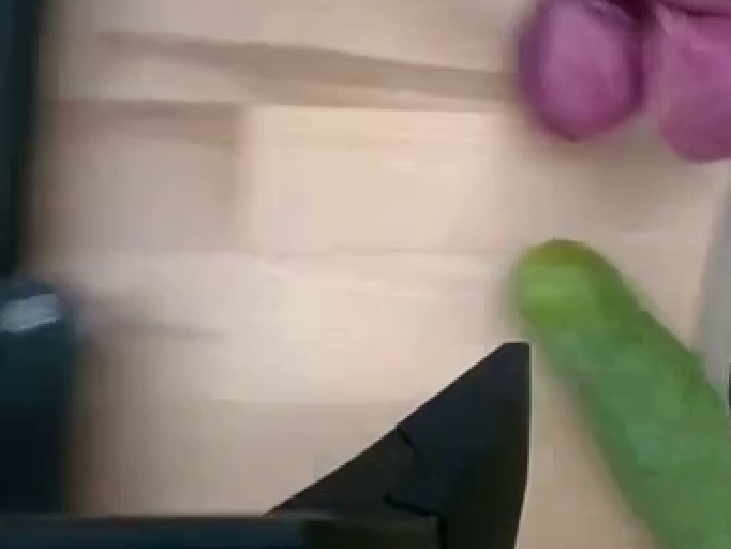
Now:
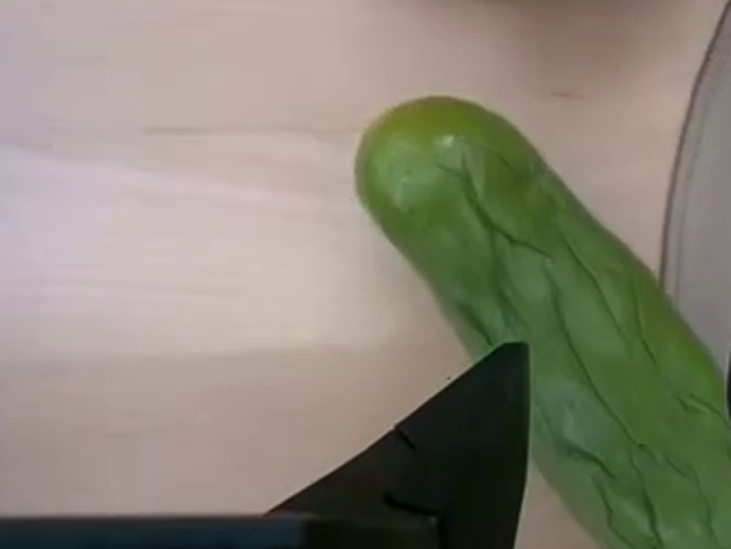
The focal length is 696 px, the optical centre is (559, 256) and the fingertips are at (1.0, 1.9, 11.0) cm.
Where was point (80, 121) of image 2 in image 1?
[317, 243]
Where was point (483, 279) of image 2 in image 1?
[591, 362]
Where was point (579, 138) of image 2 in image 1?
[640, 257]
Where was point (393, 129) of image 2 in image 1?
[537, 263]
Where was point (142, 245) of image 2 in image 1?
[351, 325]
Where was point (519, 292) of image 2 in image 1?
[613, 370]
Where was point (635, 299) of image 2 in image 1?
[680, 372]
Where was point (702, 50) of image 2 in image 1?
[722, 199]
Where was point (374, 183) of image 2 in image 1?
[524, 297]
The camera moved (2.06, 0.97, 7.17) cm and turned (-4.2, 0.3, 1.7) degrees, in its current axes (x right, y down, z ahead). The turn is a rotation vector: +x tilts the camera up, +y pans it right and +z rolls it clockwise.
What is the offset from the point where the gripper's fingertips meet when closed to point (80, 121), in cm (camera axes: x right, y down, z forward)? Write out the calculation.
Same point in image 1: (317, 243)
Lens distortion: small
Corrected for the turn = (317, 243) rotated by (4.2, -0.3, -1.7) degrees = (311, 199)
Shift in x = 311 − 80 = 231 px
Pixels from centre = 311 − 559 = -248 px
Depth = (focal length × move right − pixels from centre × move ahead) ÷ shift = (696 × 2.06 − (-248) × 7.17) ÷ 231 = (1433.76 − (-1778.16)) ÷ 231 = 3211.92 ÷ 231 = 13.9 cm
Right of the camera = (x − centre x) × depth ÷ focal length = (80 − 559) × 13.9 ÷ 696 = -9.6 cm
Down from the camera = (y − centre y) × depth ÷ focal length = (121 − 256) × 13.9 ÷ 696 = -2.7 cm
From the fingertips = (right, down, depth) − fingertips = (-9.6, -2.7, 13.9) − (1.0, 1.9, 11.0) = (-10.6, -4.6, 2.9) cm
Between the fingers? no
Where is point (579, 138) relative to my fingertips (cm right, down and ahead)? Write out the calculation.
Same point in image 1: (640, 257)
Lens distortion: small
Corrected for the turn = (640, 257) rotated by (4.2, -0.3, -1.7) degrees = (636, 204)
Shift in y = 204 − 138 = 66 px
Pixels from centre = 204 − 256 = -52 px
Depth = (focal length × move down − pixels from centre × move ahead) ÷ shift = (696 × 0.97 − (-52) × 7.17) ÷ 66 = (675.12 − (-372.84)) ÷ 66 = 1047.96 ÷ 66 = 15.9 cm
Right of the camera = (x − centre x) × depth ÷ focal length = (579 − 559) × 15.9 ÷ 696 = 0.5 cm
Down from the camera = (y − centre y) × depth ÷ focal length = (138 − 256) × 15.9 ÷ 696 = -2.7 cm
From the fingertips = (right, down, depth) − fingertips = (0.5, -2.7, 15.9) − (1.0, 1.9, 11.0) = (-0.5, -4.6, 4.9) cm
Between the fingers? no
